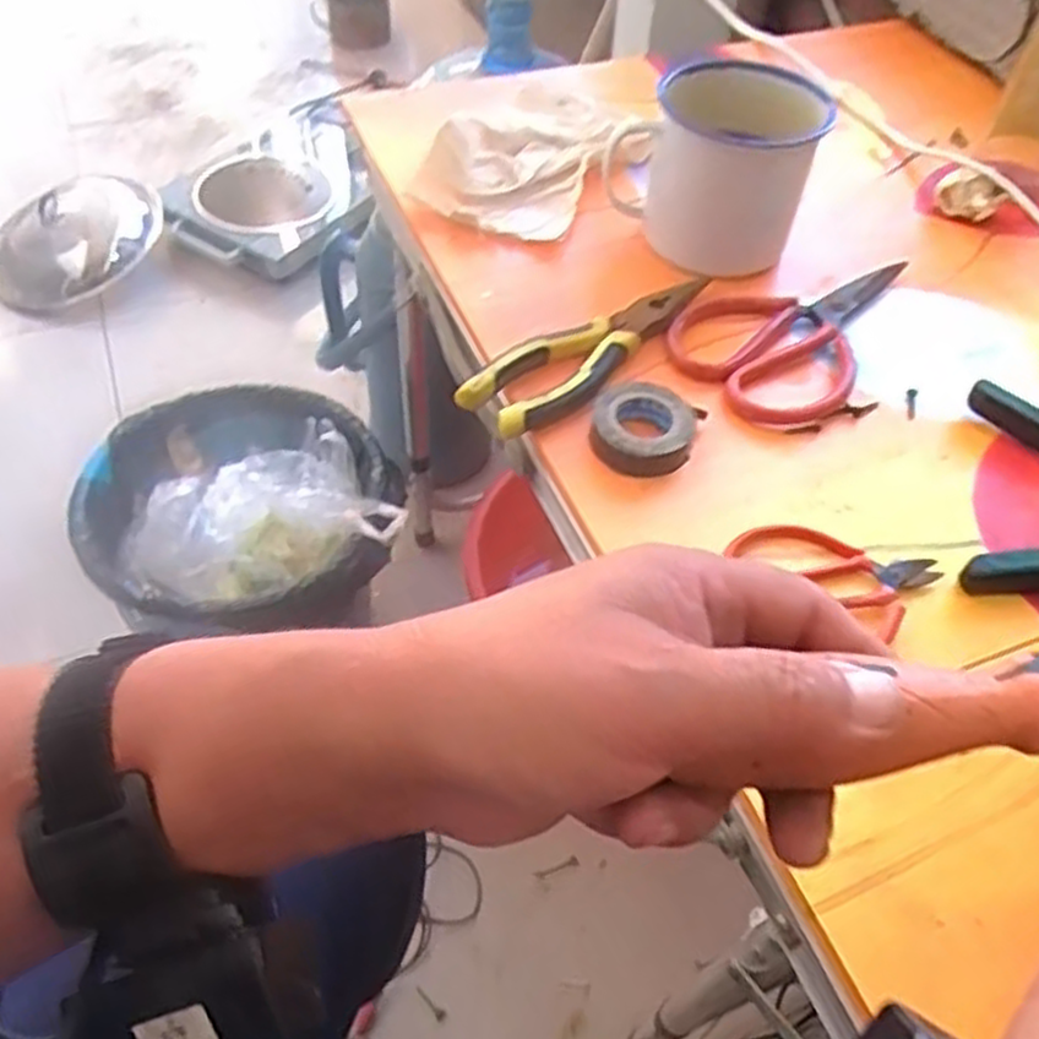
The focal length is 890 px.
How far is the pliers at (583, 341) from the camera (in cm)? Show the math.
Opposite edges: (457, 406), (709, 280)
Actual span across the view ≈ 16.4 cm
Apparent span = √((709 − 457)² + (406 − 280)²) = 282 px
Depth = focal length × actual span ÷ apparent span = 890 × 16.4 ÷ 282 = 51.8 cm
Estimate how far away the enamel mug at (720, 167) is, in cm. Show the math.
Opposite edges: (760, 62), (678, 268)
Actual span across the view ≈ 14.1 cm
Apparent span = √((760 − 678)² + (268 − 62)²) = 222 px
Depth = focal length × actual span ÷ apparent span = 890 × 14.1 ÷ 222 = 56.5 cm
